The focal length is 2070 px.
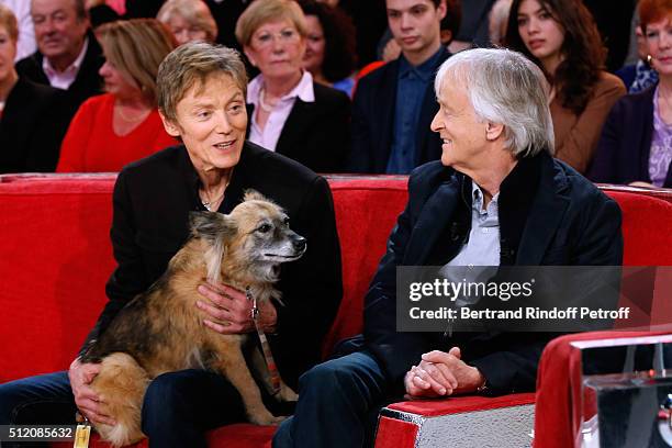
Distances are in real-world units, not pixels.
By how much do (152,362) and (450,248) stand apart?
96 cm

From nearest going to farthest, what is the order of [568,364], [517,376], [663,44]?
1. [568,364]
2. [517,376]
3. [663,44]

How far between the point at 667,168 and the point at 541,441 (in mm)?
3457

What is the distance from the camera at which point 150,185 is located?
20.9 ft

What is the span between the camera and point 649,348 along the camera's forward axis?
172 inches

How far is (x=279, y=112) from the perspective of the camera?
9.51m

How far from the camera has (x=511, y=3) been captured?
9.07m

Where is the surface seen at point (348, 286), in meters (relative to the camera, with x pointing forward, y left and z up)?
(6.73, -0.04, -0.20)

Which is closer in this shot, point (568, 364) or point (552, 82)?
point (568, 364)

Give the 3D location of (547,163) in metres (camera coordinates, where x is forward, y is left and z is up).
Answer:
(5.54, -0.57, 0.16)

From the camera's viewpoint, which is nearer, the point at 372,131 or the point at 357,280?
the point at 357,280

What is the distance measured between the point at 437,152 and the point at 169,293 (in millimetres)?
2689

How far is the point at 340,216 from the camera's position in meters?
6.79

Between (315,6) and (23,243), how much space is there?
384 centimetres

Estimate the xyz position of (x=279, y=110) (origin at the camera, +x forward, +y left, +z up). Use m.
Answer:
(9.52, 0.26, 0.52)

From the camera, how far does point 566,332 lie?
529 centimetres

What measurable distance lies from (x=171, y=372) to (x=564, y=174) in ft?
3.98

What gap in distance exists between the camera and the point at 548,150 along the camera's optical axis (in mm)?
5608

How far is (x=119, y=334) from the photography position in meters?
6.06

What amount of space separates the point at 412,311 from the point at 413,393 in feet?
1.49

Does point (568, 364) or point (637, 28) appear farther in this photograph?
point (637, 28)

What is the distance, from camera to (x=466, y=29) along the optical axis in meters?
10.7

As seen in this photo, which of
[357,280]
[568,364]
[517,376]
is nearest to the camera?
[568,364]
